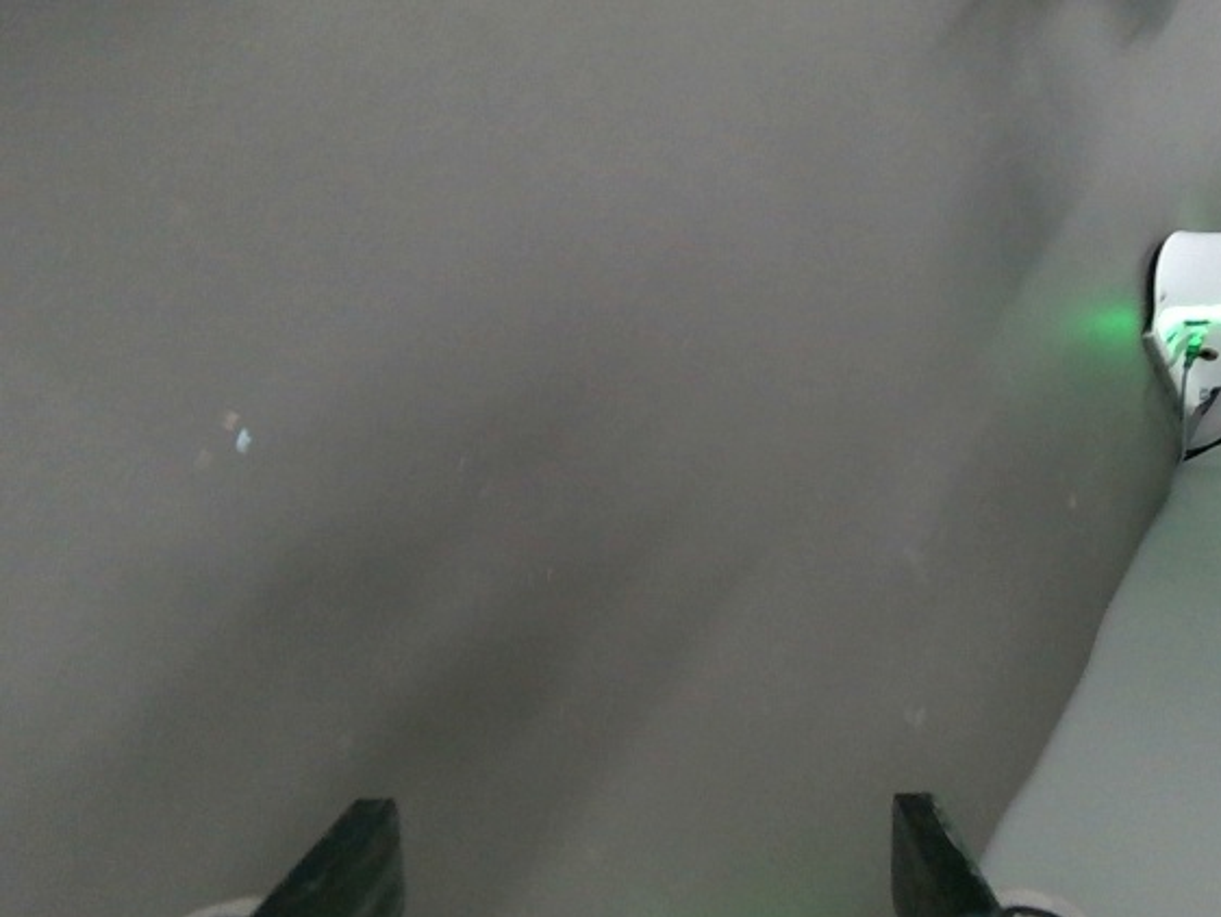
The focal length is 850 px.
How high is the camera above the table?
About 45.7 cm
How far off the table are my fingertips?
About 32.9 cm
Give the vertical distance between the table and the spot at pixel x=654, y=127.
About 0.0 cm
